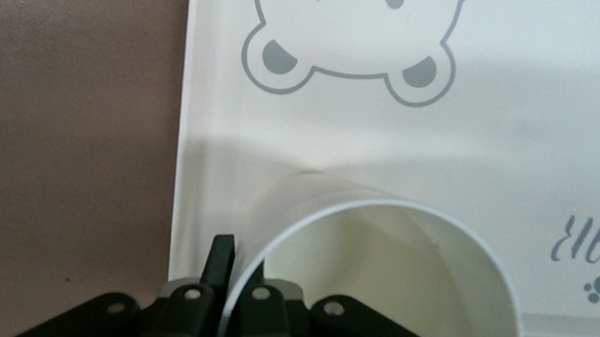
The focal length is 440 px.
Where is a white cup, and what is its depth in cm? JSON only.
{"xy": [331, 235], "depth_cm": 19.5}
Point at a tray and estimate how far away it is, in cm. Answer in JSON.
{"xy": [405, 18], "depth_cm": 18.8}
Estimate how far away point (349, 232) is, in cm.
19.4
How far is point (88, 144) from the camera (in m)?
0.193
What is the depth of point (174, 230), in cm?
19.0
